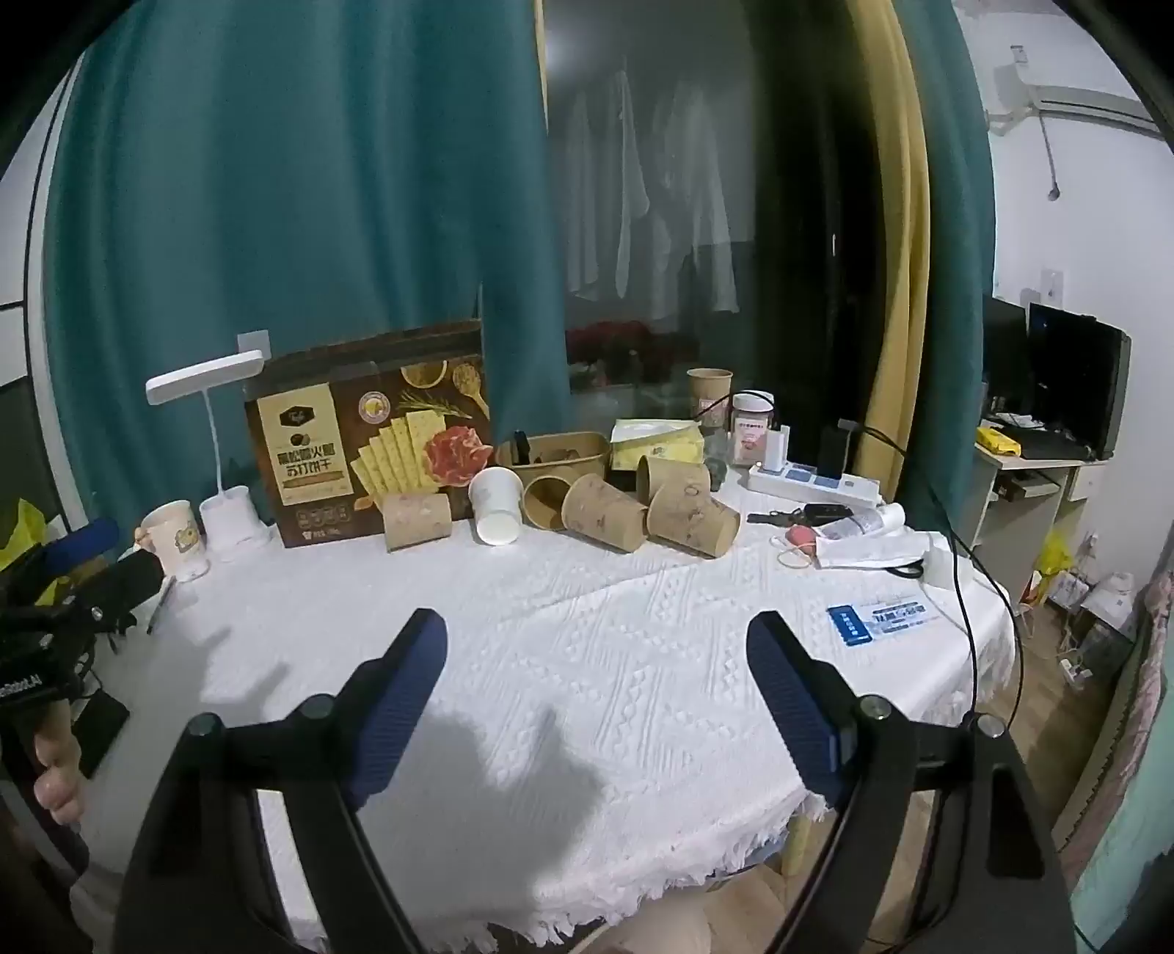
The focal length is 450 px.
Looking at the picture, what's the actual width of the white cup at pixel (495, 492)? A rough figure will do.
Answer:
roughly 6 centimetres
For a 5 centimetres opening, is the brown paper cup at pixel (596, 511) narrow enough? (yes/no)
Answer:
no
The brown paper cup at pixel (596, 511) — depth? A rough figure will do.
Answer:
roughly 50 centimetres
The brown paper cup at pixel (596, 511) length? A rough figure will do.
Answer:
roughly 10 centimetres
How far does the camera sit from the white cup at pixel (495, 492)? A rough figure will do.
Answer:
roughly 55 centimetres
